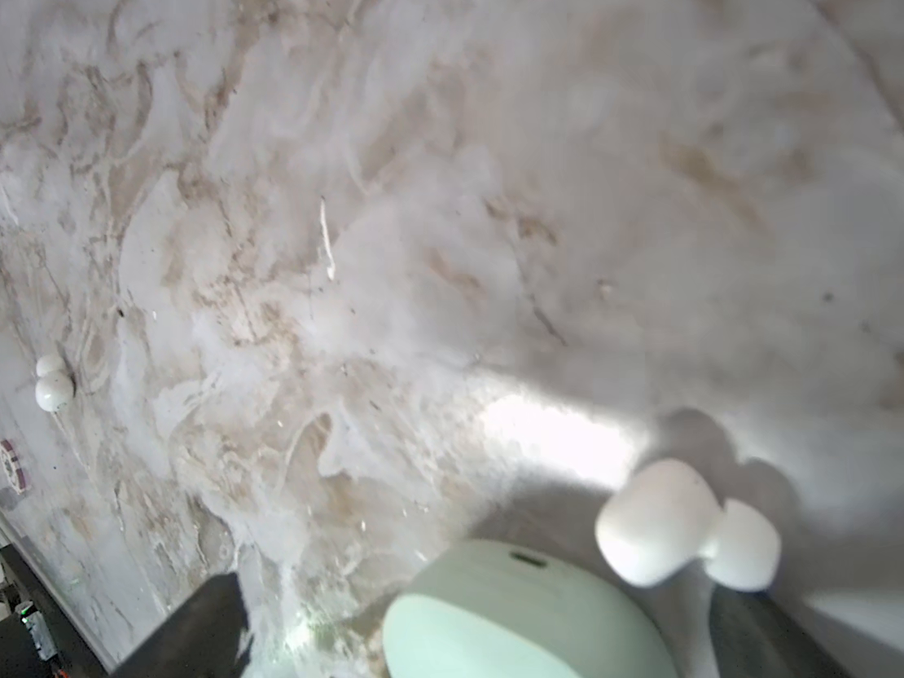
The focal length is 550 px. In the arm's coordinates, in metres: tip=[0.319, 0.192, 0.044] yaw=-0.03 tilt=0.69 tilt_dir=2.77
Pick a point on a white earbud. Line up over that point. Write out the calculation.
White earbud: at (664, 522)
Where the gripper would land: (551, 517)
Error right in the image ~ 0.026 m
Error up in the image ~ 0.016 m
Image right, in the arm's axes = (cos(yaw), sin(yaw)) = (cos(-0.03), sin(-0.03)) = (1.000, -0.030)
Image up, in the arm's axes = (-sin(yaw), cos(yaw)) = (0.030, 1.000)
Move = error right * image right + error up * image up = 0.026 * (1.000, -0.030) + 0.016 * (0.030, 1.000) = (0.026, 0.015) m
Target = tip + move = (0.319, 0.192) + (0.026, 0.015) = (0.345, 0.207) m
Distance to move = sqrt(0.026**2 + 0.015**2) = 0.030 m
Already lined up (within 0.02 m)? 0.030 >= 0.02, so no
